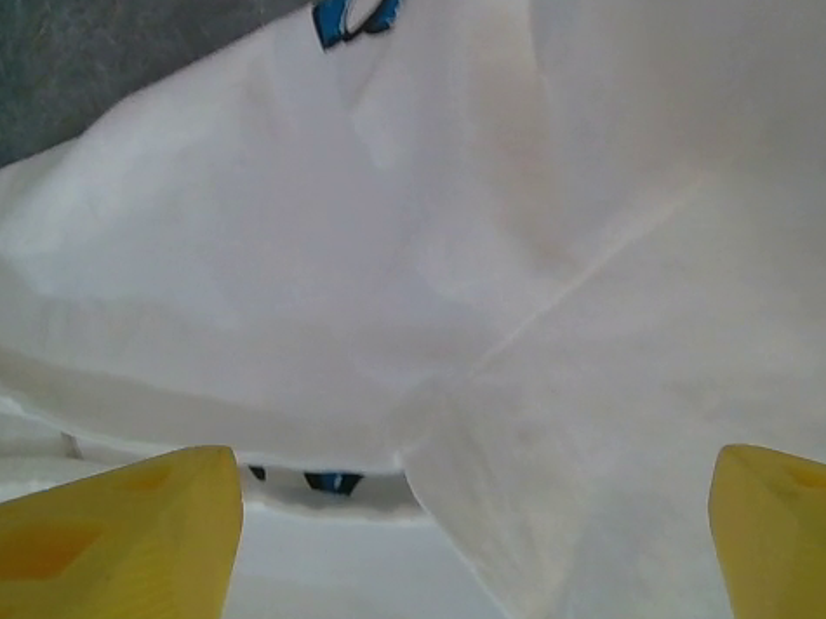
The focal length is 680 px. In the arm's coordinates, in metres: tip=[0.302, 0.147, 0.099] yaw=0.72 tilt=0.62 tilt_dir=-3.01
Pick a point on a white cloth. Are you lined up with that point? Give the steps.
White cloth: at (692, 159)
Going straight down, the gripper lands at: (648, 330)
Offset right in the image ≈ 0.009 m
Offset up in the image ≈ 0.042 m
Image right, in the arm's axes = (cos(yaw), sin(yaw)) = (cos(0.72), sin(0.72)) = (0.752, 0.659)
Image up, in the arm's axes = (-sin(yaw), cos(yaw)) = (-0.659, 0.752)
Move = offset right · image right + offset up · image up = 0.009 · (0.752, 0.659) + 0.042 · (-0.659, 0.752) = (-0.021, 0.038) m
New position = tip + move = (0.302, 0.147) + (-0.021, 0.038) = (0.281, 0.185) m
Distance to move = √((-0.021)² + 0.038²) = 0.043 m
Lined up (within 0.02 m)? 0.043 ≥ 0.02, so no
